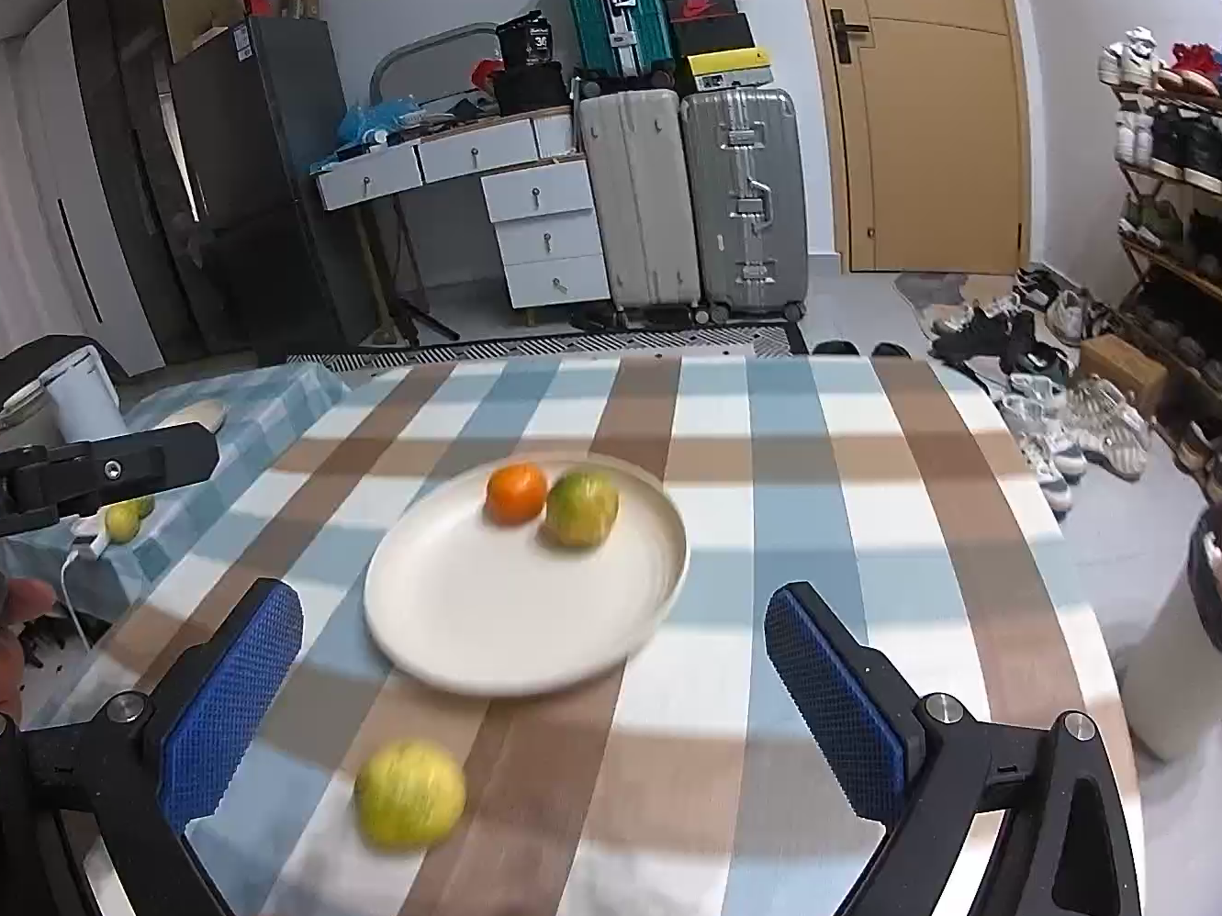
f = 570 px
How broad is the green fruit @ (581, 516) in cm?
4.4 cm
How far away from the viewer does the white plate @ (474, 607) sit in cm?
33.0 cm
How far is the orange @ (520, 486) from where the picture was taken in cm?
37.8 cm
